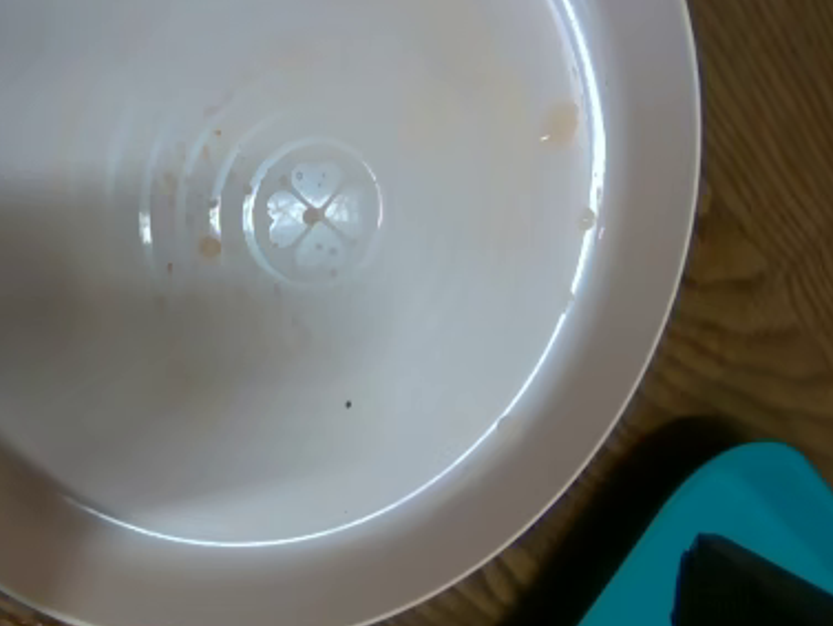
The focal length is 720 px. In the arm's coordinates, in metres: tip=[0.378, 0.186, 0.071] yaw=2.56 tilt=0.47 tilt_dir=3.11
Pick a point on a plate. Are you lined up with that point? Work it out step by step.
Plate: at (235, 173)
Going straight down, the gripper lands at: (192, 392)
Error right in the image ~ 0.012 m
Error up in the image ~ 0.049 m
Image right, in the arm's axes = (cos(yaw), sin(yaw)) = (cos(2.56), sin(2.56)) = (-0.836, 0.549)
Image up, in the arm's axes = (-sin(yaw), cos(yaw)) = (-0.549, -0.836)
Move = error right * image right + error up * image up = 0.012 * (-0.836, 0.549) + 0.049 * (-0.549, -0.836) = (-0.037, -0.034) m
Target = tip + move = (0.378, 0.186) + (-0.037, -0.034) = (0.341, 0.152) m
Distance to move = sqrt((-0.037)**2 + (-0.034)**2) = 0.050 m
Lined up (within 0.02 m)? 0.050 >= 0.02, so no
